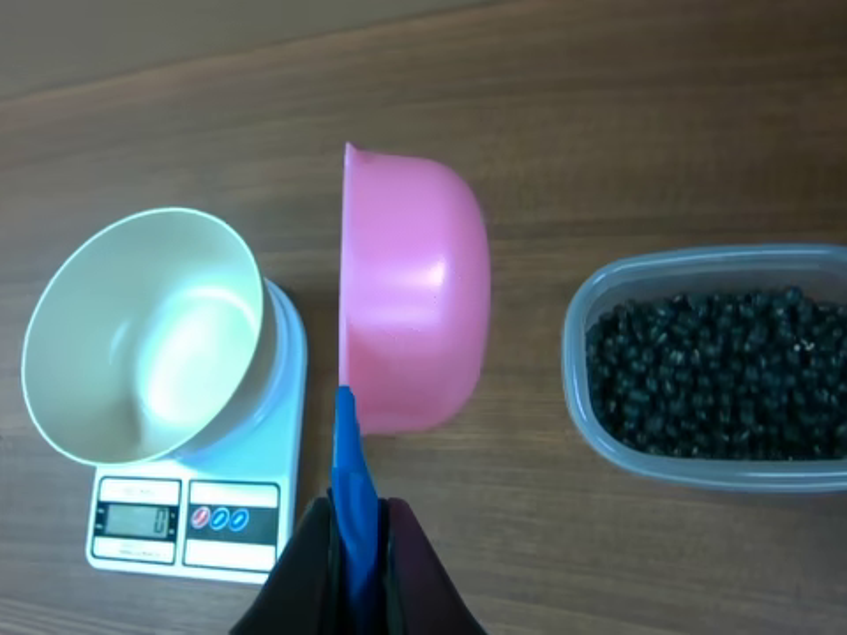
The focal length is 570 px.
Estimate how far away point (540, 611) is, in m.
0.324
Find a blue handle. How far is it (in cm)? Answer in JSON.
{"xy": [353, 487], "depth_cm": 8.1}
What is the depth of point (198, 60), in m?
0.576
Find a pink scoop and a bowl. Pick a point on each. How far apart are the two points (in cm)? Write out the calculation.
Pink scoop: at (415, 240), depth ≈ 11.1 cm
Bowl: at (839, 274), depth ≈ 28.4 cm
Gap in the image plane ≈ 23.0 cm
Depth gap = 28.4 - 11.1 = 17.3 cm
Straight-line distance = √(gap in the image plane² + depth gap²) = √(23.0² + 17.3²) = 28.8 cm
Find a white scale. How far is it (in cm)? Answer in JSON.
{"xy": [193, 512], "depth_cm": 38.2}
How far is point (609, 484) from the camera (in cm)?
33.8
